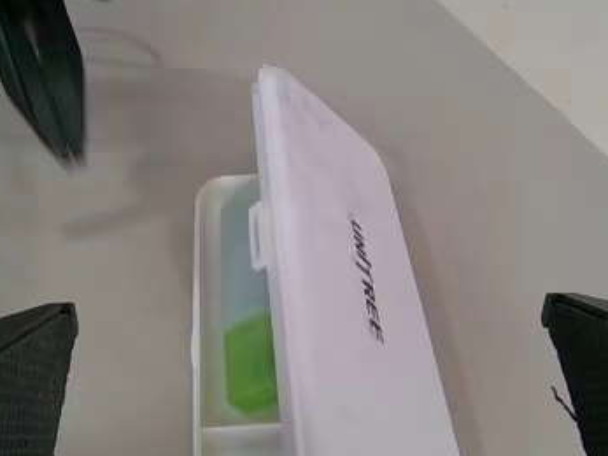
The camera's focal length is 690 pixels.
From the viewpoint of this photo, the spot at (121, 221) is 0.343 metres away.
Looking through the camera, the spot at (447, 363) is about 0.288 metres away.
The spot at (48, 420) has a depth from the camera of 0.087 metres.
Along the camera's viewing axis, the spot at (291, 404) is 0.189 metres out.
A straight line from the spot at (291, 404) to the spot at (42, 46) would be 0.161 metres long.
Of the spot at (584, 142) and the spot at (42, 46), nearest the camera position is the spot at (42, 46).
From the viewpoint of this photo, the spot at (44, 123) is 0.250 metres away.
